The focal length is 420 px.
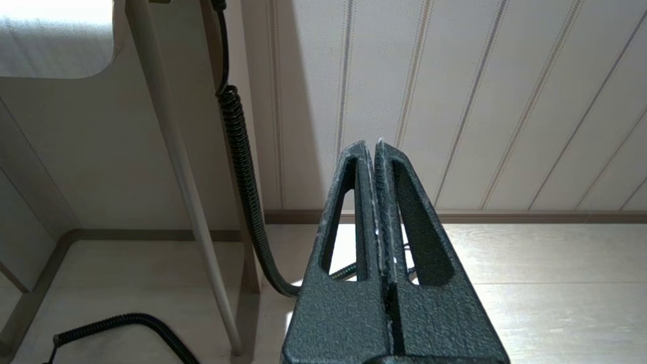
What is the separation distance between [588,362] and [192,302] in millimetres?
845

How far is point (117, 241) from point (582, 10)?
1.082 meters

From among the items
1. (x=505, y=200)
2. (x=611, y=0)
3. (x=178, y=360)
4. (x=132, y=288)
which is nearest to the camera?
(x=611, y=0)

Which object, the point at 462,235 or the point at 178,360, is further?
the point at 462,235

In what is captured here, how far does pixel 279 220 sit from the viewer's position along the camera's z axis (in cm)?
108.7

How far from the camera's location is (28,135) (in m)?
0.808

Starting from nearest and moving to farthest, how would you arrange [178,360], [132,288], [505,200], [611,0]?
1. [611,0]
2. [178,360]
3. [132,288]
4. [505,200]

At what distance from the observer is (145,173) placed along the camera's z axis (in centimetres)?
91.7

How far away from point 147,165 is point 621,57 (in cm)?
95.6

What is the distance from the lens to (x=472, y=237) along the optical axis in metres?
1.013

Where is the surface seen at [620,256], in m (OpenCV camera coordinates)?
(0.722, 0.181, 0.983)

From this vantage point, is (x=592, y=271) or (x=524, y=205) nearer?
(x=592, y=271)

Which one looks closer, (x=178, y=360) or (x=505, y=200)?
(x=178, y=360)

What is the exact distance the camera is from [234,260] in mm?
1023

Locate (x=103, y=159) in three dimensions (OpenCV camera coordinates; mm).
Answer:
(-453, -47, 870)

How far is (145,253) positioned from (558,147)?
3.250 ft

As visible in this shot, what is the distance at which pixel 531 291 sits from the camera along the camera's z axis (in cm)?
92.9

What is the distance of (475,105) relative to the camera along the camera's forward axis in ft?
2.695

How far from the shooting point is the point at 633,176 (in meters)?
0.995

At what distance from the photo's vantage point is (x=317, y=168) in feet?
3.155

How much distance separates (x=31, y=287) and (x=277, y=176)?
1.945 ft

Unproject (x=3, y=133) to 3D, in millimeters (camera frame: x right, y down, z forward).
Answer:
(-603, -92, 796)

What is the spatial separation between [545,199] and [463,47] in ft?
1.840
